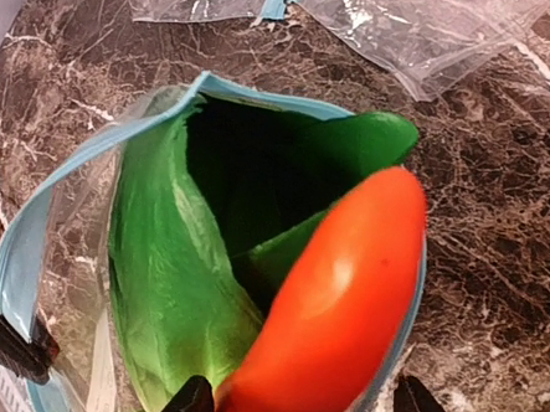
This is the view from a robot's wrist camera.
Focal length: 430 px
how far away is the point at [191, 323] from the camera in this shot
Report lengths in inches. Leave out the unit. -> 3.8
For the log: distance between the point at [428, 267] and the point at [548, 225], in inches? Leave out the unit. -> 2.5
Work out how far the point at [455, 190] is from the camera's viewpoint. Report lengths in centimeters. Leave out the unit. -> 20.2
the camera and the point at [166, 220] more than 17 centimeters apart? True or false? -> false
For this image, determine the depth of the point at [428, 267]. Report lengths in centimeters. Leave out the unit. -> 20.3
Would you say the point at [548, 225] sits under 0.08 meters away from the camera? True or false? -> false
